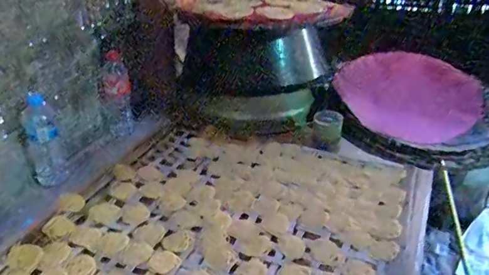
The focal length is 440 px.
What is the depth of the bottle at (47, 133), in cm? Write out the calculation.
Edge pixels: (33, 92), (55, 185)
Real span: about 22.4 cm
Span in pixels = sqrt((55 - 33)^2 + (185 - 92)^2) = 96 px
Depth = focal length * real span / span in pixels = 440 * 22.4 / 96 = 102.7 cm
